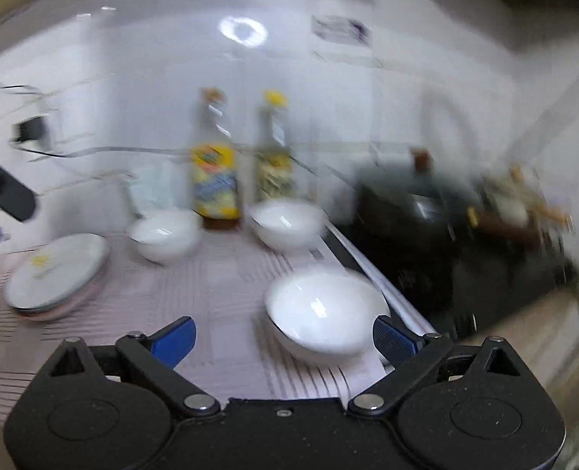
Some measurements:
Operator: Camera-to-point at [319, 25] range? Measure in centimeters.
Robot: 46.1
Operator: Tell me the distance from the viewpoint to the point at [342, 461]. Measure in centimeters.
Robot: 3.8
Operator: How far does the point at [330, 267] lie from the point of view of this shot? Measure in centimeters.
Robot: 42.7
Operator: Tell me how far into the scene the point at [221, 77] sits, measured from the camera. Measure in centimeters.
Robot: 46.8
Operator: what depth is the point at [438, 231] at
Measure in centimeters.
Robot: 40.1
